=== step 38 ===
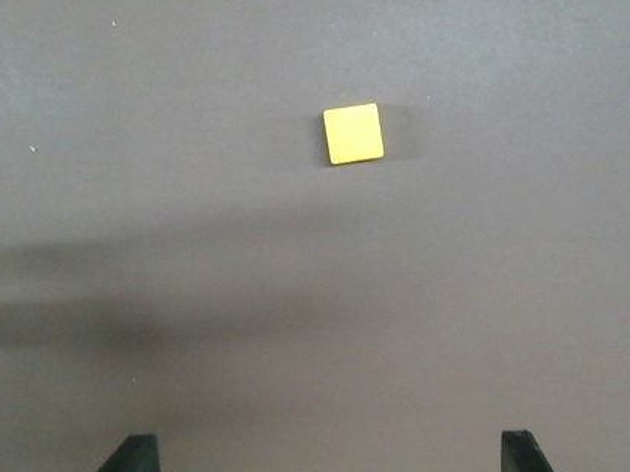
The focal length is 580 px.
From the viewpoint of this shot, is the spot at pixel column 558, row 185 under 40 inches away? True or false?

True.

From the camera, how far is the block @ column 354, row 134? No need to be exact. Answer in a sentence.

The range from the camera to the block @ column 354, row 134 is 21 inches.

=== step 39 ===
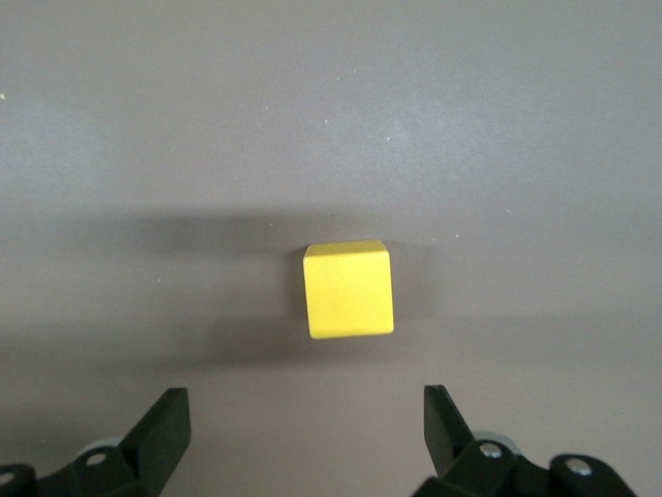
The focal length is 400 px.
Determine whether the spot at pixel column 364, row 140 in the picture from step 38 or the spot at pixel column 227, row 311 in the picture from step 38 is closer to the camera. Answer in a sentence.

Comparing the spot at pixel column 364, row 140 in the picture from step 38 and the spot at pixel column 227, row 311 in the picture from step 38, the smaller distance from the camera belongs to the spot at pixel column 364, row 140 in the picture from step 38.

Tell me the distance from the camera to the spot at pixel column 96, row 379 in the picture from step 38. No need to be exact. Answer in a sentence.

The camera is separated from the spot at pixel column 96, row 379 in the picture from step 38 by 26 inches.

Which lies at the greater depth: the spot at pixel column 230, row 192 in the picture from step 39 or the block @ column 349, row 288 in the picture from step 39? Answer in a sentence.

Comparing the spot at pixel column 230, row 192 in the picture from step 39 with the block @ column 349, row 288 in the picture from step 39, the object at greater depth is the spot at pixel column 230, row 192 in the picture from step 39.

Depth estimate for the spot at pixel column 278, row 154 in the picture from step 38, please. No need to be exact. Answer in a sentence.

The spot at pixel column 278, row 154 in the picture from step 38 appears at a camera distance of 23 inches.

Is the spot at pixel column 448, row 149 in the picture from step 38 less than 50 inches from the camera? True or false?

True.

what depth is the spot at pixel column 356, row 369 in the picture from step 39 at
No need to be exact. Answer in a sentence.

The distance from the camera to the spot at pixel column 356, row 369 in the picture from step 39 is 11 inches.

